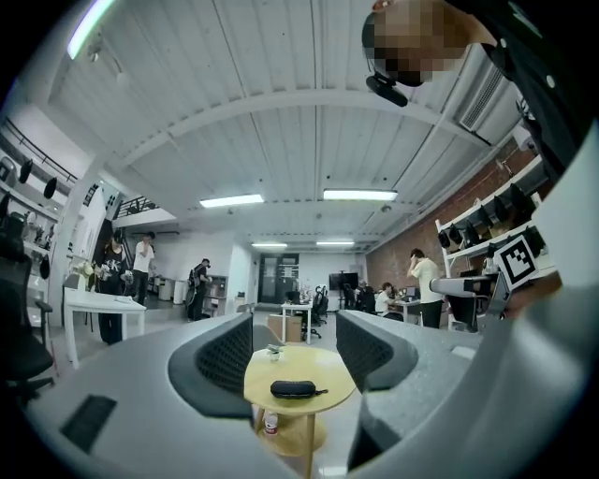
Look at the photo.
| direct distance point (305, 336)–point (338, 296) (m) | 2.96 |
| direct distance point (283, 350)–point (169, 252) (m) | 5.68 |
| direct distance point (338, 198)–point (338, 141) (m) | 1.02 |
| point (305, 336) camera depth (m) | 2.93 |
| closest to lens, point (338, 198) or point (169, 252) | point (338, 198) |
| distance camera to point (283, 350) (m) | 0.86 |
| distance from camera to point (338, 296) (m) | 5.50 |
